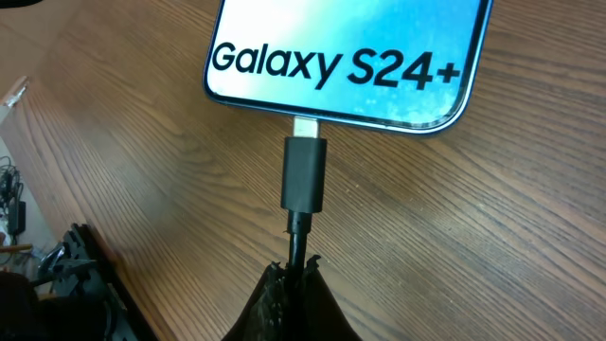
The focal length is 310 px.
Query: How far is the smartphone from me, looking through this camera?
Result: about 2.7 in
